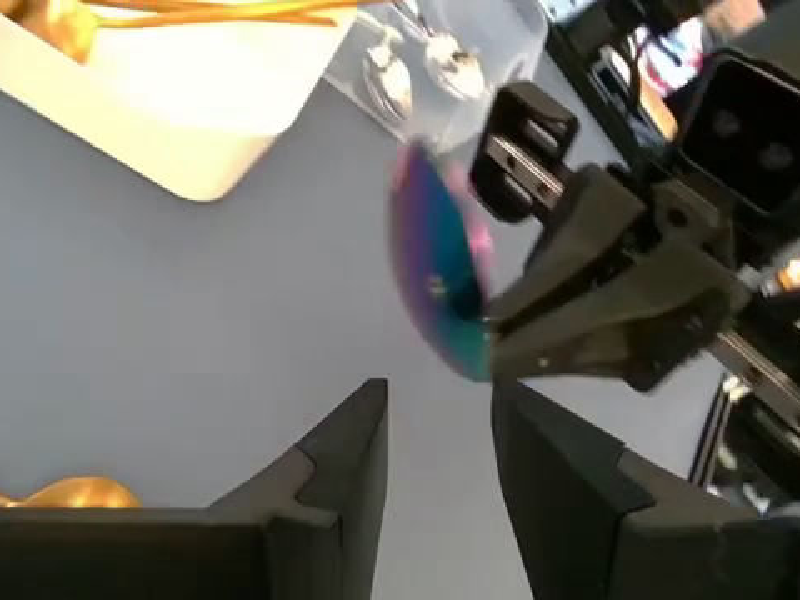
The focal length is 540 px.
Q: Approach-axis distance from fingertips to the bowl at (437, 250), please. Round it.
A: 1 inch
